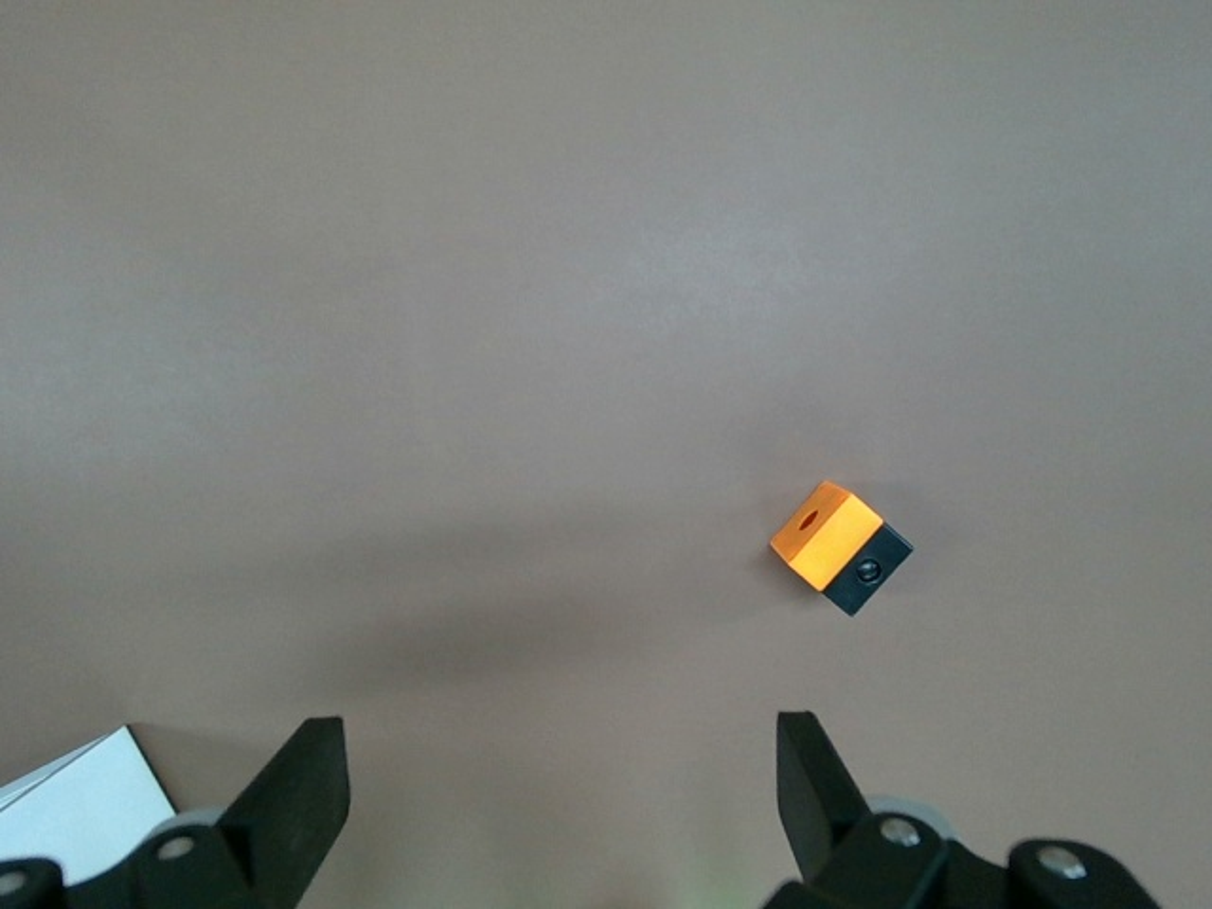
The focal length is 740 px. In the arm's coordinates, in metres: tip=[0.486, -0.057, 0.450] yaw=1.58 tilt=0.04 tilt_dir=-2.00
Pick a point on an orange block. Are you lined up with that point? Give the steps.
Orange block: at (828, 536)
Going straight down, the gripper lands at: (612, 475)
Offset right in the image ≈ 0.162 m
Offset up in the image ≈ -0.038 m
Image right, in the arm's axes = (cos(yaw), sin(yaw)) = (cos(1.58), sin(1.58)) = (-0.009, 1.000)
Image up, in the arm's axes = (-sin(yaw), cos(yaw)) = (-1.000, -0.009)
Move = offset right × image right + offset up × image up = 0.162 × (-0.009, 1.000) + (-0.038) × (-1.000, -0.009) = (0.037, 0.162) m
Target = tip + move = (0.486, -0.057) + (0.037, 0.162) = (0.523, 0.105) m
Distance to move = √(0.037² + 0.162²) = 0.166 m
Lined up (within 0.02 m)? 0.166 ≥ 0.02, so no
